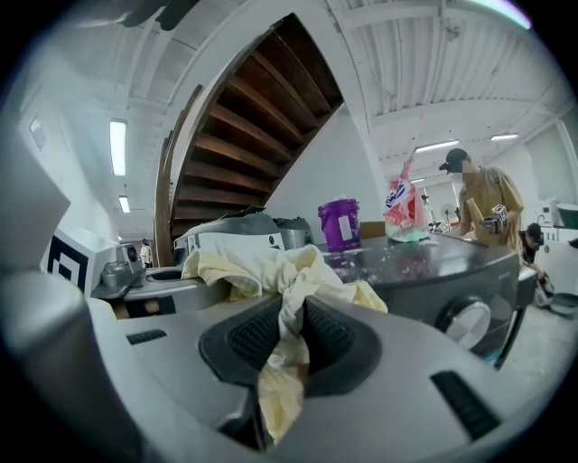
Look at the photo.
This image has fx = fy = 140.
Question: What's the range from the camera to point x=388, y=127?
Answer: approx. 174.7 cm

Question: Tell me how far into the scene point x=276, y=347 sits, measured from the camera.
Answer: approx. 9.3 cm

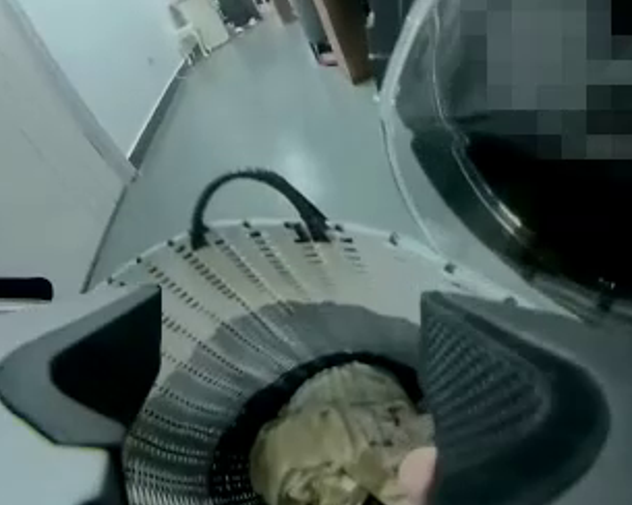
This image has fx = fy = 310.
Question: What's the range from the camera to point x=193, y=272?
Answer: approx. 31.7 cm

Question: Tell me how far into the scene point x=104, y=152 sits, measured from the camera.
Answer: approx. 119.0 cm

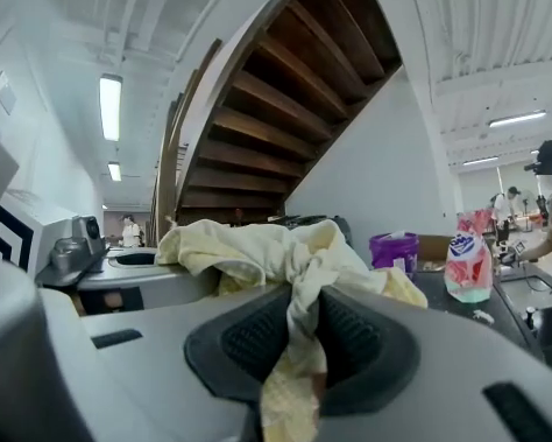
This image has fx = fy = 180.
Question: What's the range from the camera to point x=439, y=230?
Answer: approx. 103.6 cm

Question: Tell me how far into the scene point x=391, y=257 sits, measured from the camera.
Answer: approx. 45.0 cm

